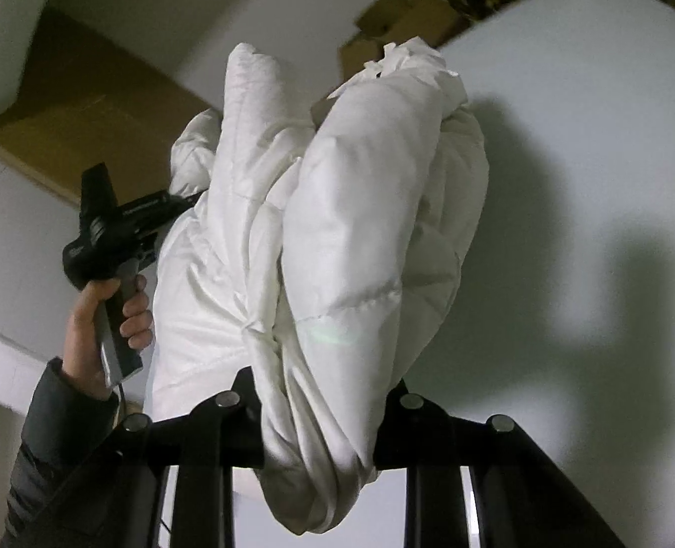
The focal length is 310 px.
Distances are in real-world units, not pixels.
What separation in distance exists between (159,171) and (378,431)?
1445 mm

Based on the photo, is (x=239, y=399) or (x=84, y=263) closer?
(x=239, y=399)

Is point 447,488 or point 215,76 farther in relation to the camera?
point 215,76

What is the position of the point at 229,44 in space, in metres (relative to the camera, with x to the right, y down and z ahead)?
(-0.604, -1.324, 1.312)

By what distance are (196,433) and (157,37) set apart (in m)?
2.11

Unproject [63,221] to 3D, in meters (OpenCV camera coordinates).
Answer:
(-0.934, -0.172, 0.719)

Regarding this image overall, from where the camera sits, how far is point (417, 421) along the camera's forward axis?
76 millimetres

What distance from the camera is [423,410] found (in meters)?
0.08

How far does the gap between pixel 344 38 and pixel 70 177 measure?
1526 millimetres

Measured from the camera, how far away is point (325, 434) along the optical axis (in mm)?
75

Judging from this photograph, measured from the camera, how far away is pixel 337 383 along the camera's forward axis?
0.07m

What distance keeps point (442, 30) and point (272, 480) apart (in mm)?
1457

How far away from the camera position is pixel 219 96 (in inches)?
62.59

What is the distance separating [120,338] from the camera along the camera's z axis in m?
0.25

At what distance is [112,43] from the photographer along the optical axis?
43.47 inches

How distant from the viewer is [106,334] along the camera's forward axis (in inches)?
9.52

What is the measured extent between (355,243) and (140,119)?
1659 millimetres

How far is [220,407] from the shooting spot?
7.8 cm

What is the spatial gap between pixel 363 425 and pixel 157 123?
170.3 cm

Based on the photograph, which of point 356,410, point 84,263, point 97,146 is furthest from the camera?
point 97,146

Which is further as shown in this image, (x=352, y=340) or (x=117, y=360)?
(x=117, y=360)

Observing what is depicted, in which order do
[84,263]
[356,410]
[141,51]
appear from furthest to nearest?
[141,51], [84,263], [356,410]

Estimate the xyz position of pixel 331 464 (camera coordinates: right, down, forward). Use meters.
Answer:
(-0.001, 0.052, 0.073)
